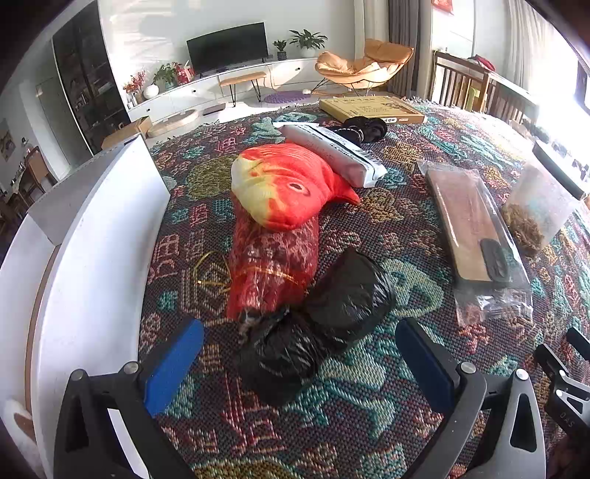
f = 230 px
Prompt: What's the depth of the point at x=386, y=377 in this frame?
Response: 0.130 meters

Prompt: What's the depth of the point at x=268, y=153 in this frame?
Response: 0.164 meters

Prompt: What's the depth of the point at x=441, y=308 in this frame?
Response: 0.153 meters

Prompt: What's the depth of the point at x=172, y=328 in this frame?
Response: 0.160 meters

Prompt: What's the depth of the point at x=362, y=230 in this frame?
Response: 0.204 meters

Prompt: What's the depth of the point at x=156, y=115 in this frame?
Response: 1.910 meters

